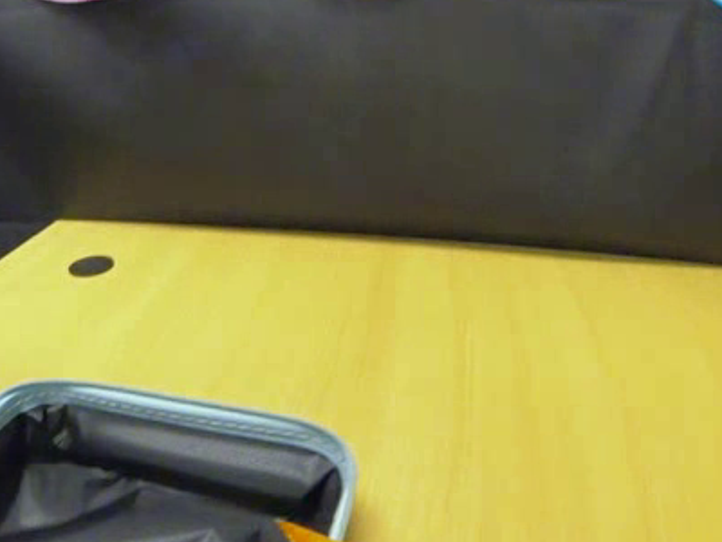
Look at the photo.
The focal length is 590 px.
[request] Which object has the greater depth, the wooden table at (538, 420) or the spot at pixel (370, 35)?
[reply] the spot at pixel (370, 35)
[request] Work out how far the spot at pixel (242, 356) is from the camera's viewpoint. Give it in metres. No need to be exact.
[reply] 0.50 metres
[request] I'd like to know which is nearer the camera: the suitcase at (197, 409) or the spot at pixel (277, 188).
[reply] the suitcase at (197, 409)
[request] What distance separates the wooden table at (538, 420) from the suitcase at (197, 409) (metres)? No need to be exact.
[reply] 0.28 metres
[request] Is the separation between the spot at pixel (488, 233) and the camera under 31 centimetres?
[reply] no
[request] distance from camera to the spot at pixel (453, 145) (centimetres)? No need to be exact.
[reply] 65 centimetres
